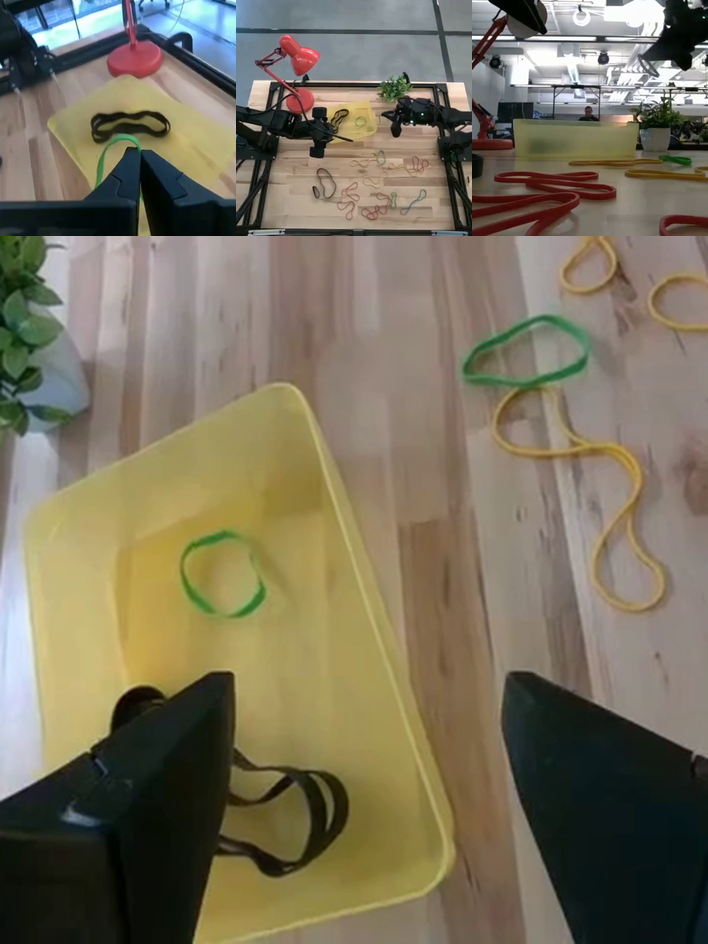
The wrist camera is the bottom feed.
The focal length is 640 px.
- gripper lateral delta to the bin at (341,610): left 0.002 metres
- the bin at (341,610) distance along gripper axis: 0.239 metres
